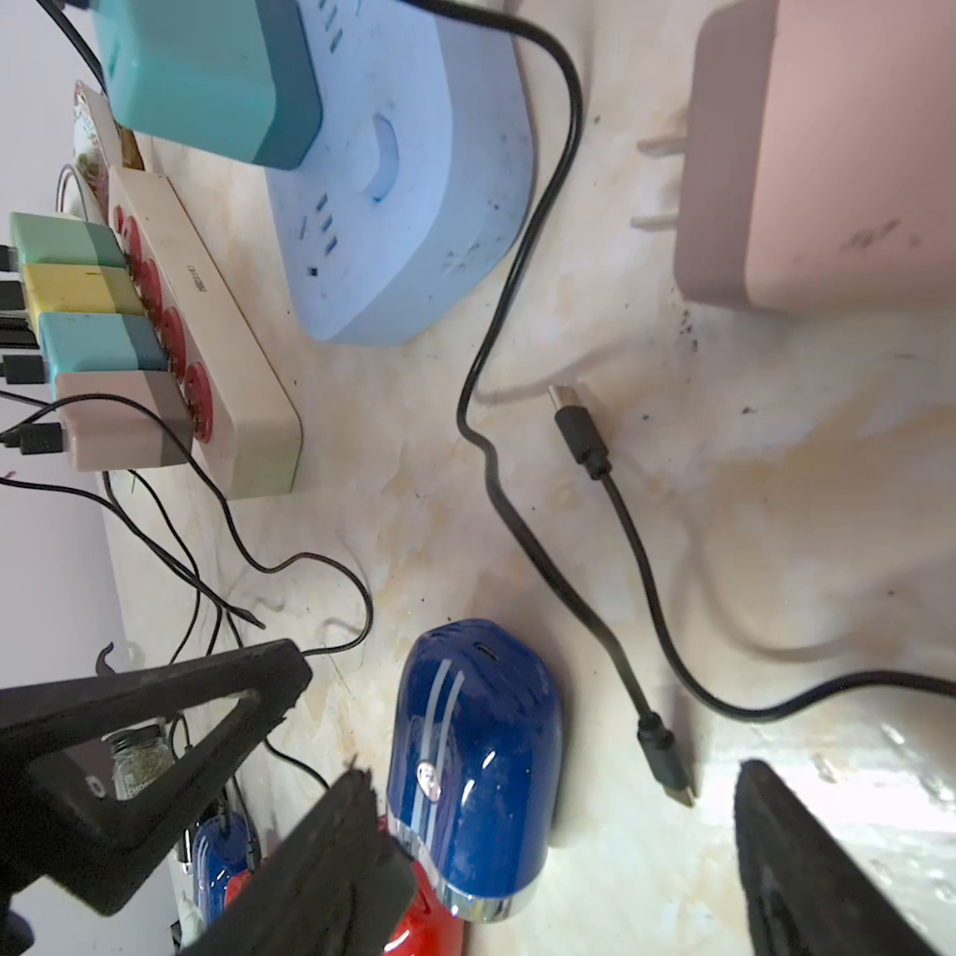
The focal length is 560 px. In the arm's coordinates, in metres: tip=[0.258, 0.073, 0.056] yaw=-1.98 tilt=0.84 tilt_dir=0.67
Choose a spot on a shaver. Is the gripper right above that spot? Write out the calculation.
Shaver: at (475, 760)
Where the gripper would land: (697, 705)
Error right in the picture ≈ -0.050 m
Error up in the picture ≈ -0.023 m
Picture right, in the arm's axes = (cos(yaw), sin(yaw)) = (cos(-1.98), sin(-1.98)) = (-0.398, -0.917)
Picture up, in the arm's axes = (-sin(yaw), cos(yaw)) = (0.917, -0.398)
Move = error right × picture right + error up × picture up = -0.050 × (-0.398, -0.917) + (-0.023) × (0.917, -0.398) = (-0.001, 0.055) m
Target = tip + move = (0.258, 0.073) + (-0.001, 0.055) = (0.257, 0.128) m
Length of the move = √((-0.001)² + 0.055²) = 0.055 m
Lined up (within 0.02 m)? 0.055 ≥ 0.02, so no
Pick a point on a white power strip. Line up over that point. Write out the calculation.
White power strip: at (209, 346)
Where the gripper would land: (697, 705)
Error right in the picture ≈ -0.256 m
Error up in the picture ≈ 0.092 m
Picture right, in the arm's axes = (cos(yaw), sin(yaw)) = (cos(-1.98), sin(-1.98)) = (-0.398, -0.917)
Picture up, in the arm's axes = (-sin(yaw), cos(yaw)) = (0.917, -0.398)
Move = error right × picture right + error up × picture up = -0.256 × (-0.398, -0.917) + 0.092 × (0.917, -0.398) = (0.186, 0.198) m
Target = tip + move = (0.258, 0.073) + (0.186, 0.198) = (0.444, 0.271) m
Length of the move = √(0.186² + 0.198²) = 0.272 m
Already lined up (within 0.02 m)? 0.272 ≥ 0.02, so no
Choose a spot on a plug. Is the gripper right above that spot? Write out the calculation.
Plug: at (667, 760)
Where the gripper would land: (697, 705)
Error right in the picture ≈ -0.007 m
Error up in the picture ≈ -0.015 m
Picture right, in the arm's axes = (cos(yaw), sin(yaw)) = (cos(-1.98), sin(-1.98)) = (-0.398, -0.917)
Picture up, in the arm's axes = (-sin(yaw), cos(yaw)) = (0.917, -0.398)
Move = error right × picture right + error up × picture up = -0.007 × (-0.398, -0.917) + (-0.015) × (0.917, -0.398) = (-0.011, 0.012) m
Target = tip + move = (0.258, 0.073) + (-0.011, 0.012) = (0.247, 0.085) m
Length of the move = √((-0.011)² + 0.012²) = 0.016 m
Lined up (within 0.02 m)? 0.016 < 0.02, so yes
